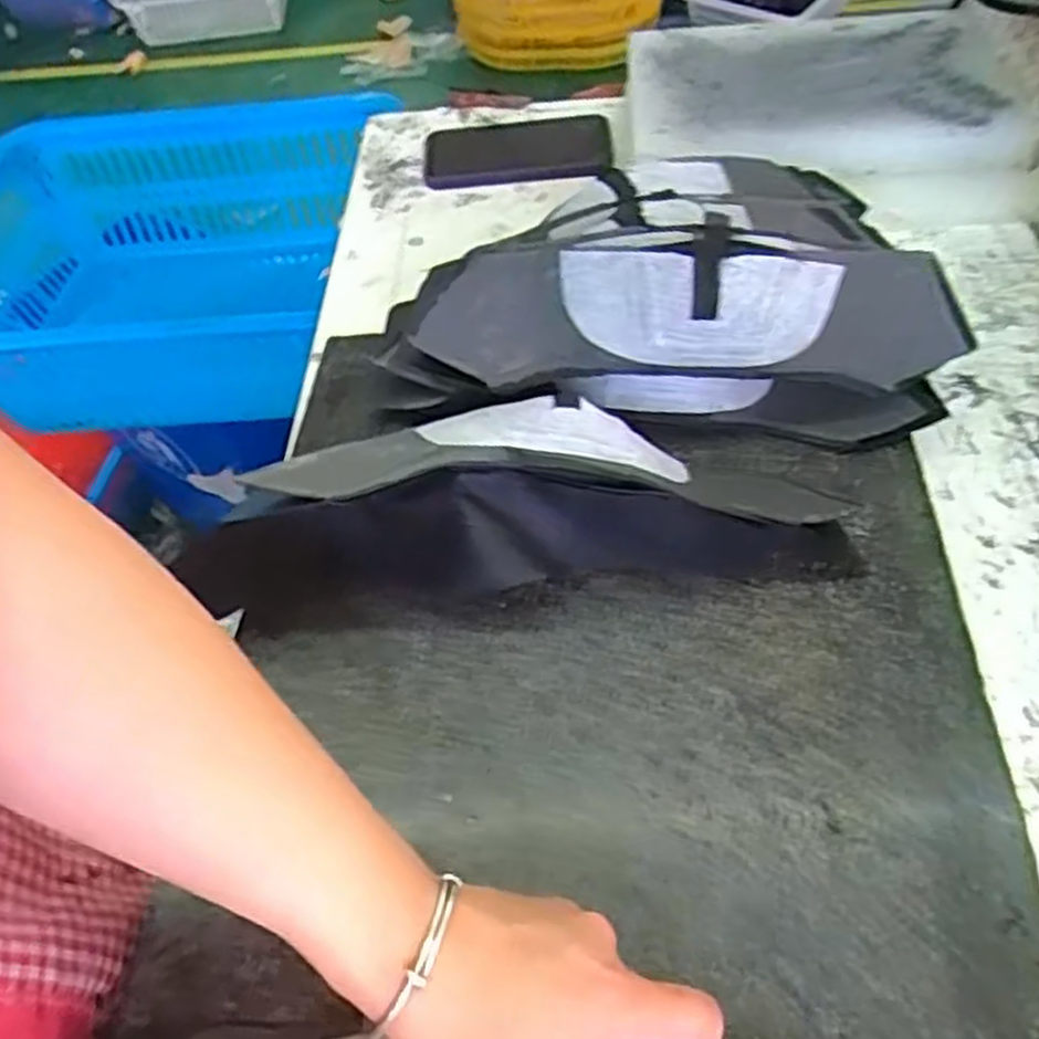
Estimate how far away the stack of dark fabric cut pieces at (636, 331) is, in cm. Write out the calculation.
Opposite edges: (397, 334), (973, 349)
Real span ≈ 32.1 cm
Apparent span = √((973 − 397)² + (349 − 334)²) = 576 px
Focal length ≈ 860 px
Distance from the camera = focal length × real span ÷ apparent span = 860 × 32.1 ÷ 576 = 47.9 cm
